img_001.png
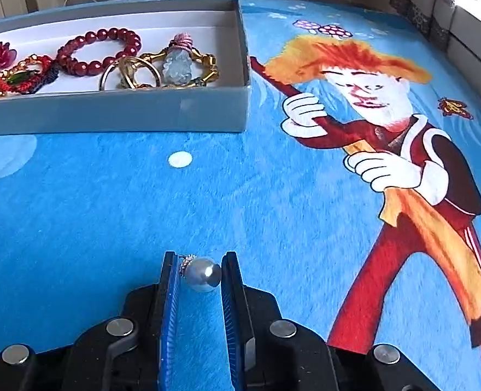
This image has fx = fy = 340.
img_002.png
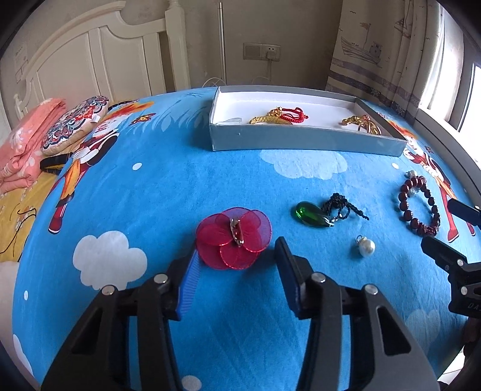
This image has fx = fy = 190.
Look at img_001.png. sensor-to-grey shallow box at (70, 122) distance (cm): 18.5
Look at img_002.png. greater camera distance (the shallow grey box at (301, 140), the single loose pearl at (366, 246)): shallow grey box
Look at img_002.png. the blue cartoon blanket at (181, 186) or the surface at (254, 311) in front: surface at (254, 311)
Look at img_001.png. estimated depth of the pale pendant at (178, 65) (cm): 22.2
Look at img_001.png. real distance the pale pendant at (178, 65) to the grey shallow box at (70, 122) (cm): 8.6
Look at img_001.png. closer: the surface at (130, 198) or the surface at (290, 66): surface at (130, 198)
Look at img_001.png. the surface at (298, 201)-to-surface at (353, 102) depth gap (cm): 6.0
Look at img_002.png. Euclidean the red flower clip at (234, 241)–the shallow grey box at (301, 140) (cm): 14.3
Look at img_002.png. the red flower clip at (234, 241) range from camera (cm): 10.8
